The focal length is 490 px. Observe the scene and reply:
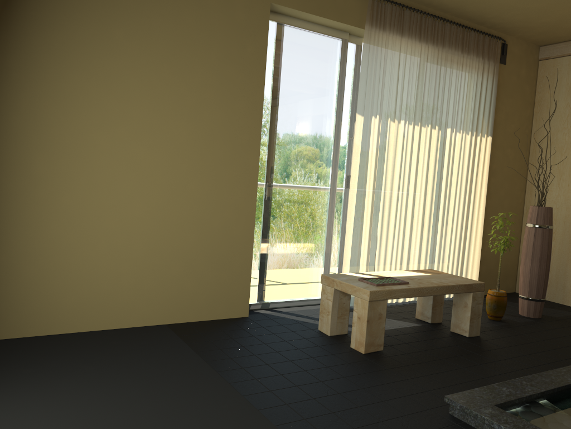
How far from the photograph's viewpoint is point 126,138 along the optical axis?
3.14 m

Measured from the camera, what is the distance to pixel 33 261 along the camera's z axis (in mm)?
2927

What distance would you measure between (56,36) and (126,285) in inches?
61.7

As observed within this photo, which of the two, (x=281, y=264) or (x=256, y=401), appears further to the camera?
(x=281, y=264)

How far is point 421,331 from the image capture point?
367cm

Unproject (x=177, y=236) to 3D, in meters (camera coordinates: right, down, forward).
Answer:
(-0.74, 0.20, 3.37)

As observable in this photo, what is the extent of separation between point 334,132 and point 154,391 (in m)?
2.59

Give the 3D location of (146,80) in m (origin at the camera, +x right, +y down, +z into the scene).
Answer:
(-0.89, -0.81, 3.17)

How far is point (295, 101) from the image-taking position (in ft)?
13.0

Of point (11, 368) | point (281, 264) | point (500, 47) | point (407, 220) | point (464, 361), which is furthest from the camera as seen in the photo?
point (500, 47)

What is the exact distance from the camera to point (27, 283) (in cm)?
292

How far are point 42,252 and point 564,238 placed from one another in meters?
4.73

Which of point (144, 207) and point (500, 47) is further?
point (500, 47)

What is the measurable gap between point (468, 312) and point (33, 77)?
10.7 feet

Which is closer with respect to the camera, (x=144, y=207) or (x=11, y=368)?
(x=11, y=368)

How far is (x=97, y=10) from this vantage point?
2.99 m

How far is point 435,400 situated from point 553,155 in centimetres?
364

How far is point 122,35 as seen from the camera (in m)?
3.07

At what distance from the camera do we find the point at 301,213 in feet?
13.4

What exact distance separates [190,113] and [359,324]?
178 centimetres

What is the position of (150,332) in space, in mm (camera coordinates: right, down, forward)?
(-873, 809, 3204)

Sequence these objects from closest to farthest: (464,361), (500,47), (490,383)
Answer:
1. (490,383)
2. (464,361)
3. (500,47)

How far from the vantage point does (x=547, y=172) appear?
5.16 m
